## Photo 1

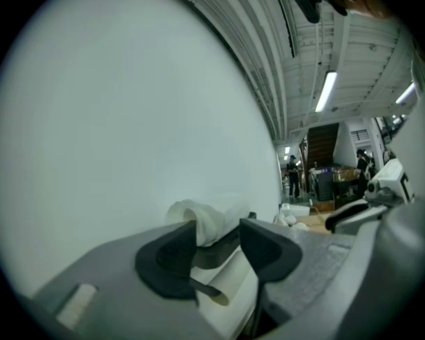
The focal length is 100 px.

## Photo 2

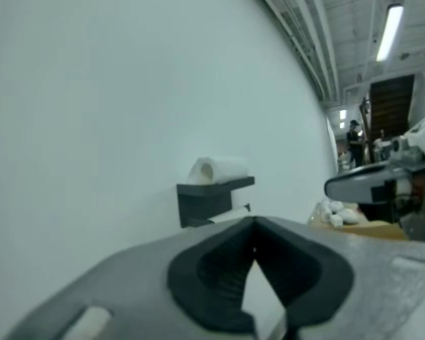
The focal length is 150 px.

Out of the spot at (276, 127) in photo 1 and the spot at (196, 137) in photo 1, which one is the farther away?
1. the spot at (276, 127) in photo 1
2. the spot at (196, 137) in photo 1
1.
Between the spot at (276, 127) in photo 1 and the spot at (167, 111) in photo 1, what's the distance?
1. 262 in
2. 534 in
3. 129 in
3.
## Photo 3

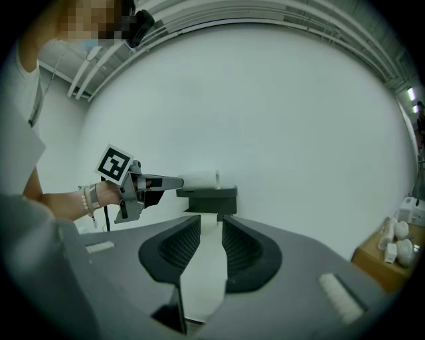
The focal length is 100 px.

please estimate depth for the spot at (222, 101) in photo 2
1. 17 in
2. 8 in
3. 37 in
1.
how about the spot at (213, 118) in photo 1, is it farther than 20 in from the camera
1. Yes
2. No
2.
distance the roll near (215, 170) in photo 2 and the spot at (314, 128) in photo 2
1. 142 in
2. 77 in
2.
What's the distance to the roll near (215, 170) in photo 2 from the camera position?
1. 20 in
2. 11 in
2.
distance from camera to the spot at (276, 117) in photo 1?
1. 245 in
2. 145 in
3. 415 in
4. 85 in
4.
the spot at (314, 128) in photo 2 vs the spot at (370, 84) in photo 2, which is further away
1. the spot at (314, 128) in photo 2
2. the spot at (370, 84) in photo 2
2.
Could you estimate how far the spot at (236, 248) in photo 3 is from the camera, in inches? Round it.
3 in
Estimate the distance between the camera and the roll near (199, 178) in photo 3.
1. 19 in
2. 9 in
2.
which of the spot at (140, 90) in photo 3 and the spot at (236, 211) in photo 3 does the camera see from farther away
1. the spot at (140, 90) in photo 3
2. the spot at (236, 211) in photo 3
1.
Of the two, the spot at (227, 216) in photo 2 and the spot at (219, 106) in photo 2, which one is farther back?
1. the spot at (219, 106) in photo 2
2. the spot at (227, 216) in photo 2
1.
